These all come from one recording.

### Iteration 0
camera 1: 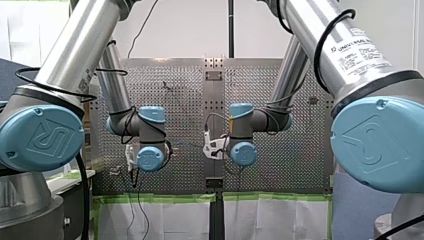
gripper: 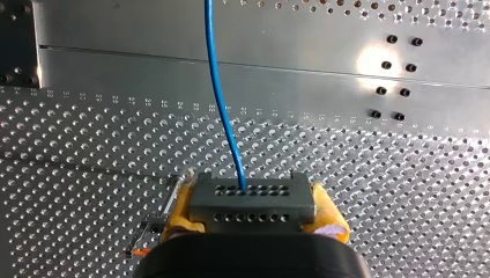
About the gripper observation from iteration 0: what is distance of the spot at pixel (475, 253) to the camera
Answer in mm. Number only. 507

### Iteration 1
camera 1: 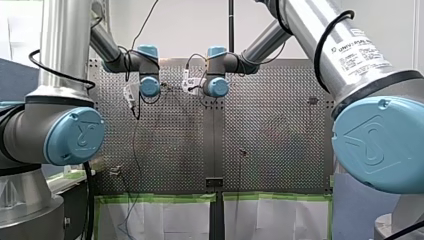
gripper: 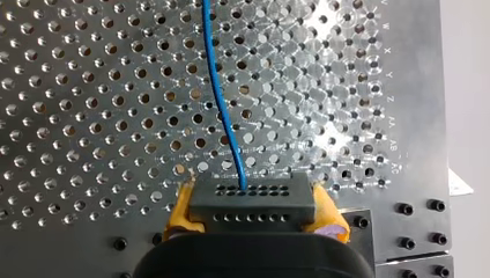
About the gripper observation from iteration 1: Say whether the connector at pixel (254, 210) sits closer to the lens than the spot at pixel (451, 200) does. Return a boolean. True
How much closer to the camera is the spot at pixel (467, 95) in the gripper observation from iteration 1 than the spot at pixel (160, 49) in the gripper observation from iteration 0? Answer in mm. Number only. 89
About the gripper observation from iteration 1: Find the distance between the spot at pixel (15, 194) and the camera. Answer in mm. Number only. 274
